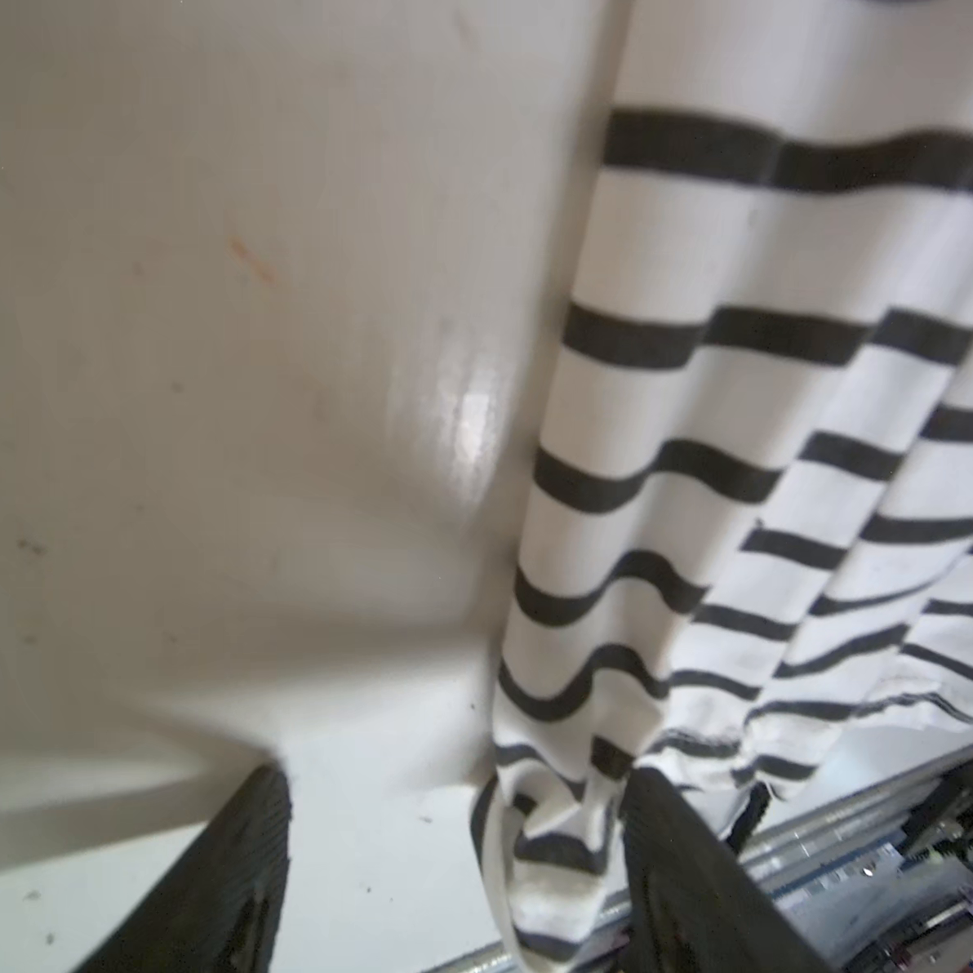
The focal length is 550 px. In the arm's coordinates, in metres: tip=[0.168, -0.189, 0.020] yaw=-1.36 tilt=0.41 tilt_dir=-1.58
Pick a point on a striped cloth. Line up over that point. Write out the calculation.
Striped cloth: pixel (903, 335)
Where the gripper would land: (417, 721)
Error right in the picture ≈ 0.056 m
Error up in the picture ≈ 0.073 m
Picture right, in the arm's axes = (cos(yaw), sin(yaw)) = (cos(-1.36), sin(-1.36)) = (0.209, -0.978)
Picture up, in the arm's axes = (-sin(yaw), cos(yaw)) = (0.978, 0.209)
Move = error right × picture right + error up × picture up = 0.056 × (0.209, -0.978) + 0.073 × (0.978, 0.209) = (0.083, -0.040) m
Target = tip + move = (0.168, -0.189) + (0.083, -0.040) = (0.251, -0.229) m
Distance to move = √(0.083² + (-0.040)²) = 0.092 m
Already lined up (within 0.02 m)? 0.092 ≥ 0.02, so no
